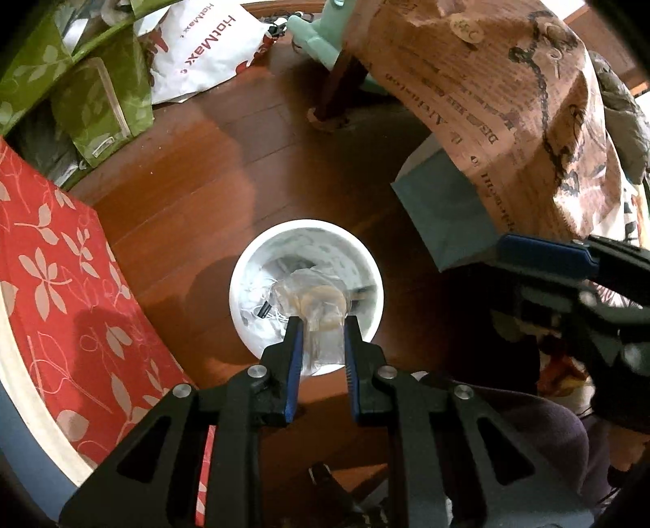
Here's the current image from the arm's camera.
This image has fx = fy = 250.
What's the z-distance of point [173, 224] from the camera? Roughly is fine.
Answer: The depth is 41 cm.
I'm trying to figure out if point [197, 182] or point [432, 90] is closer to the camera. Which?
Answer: Looks like point [432, 90].
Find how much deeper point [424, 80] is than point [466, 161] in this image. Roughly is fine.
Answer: by 4 cm
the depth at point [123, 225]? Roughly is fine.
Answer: Its depth is about 37 cm.
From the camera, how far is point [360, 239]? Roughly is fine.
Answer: Maybe 51 cm.
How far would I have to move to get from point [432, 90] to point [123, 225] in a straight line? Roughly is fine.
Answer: Around 57 cm, point to point.
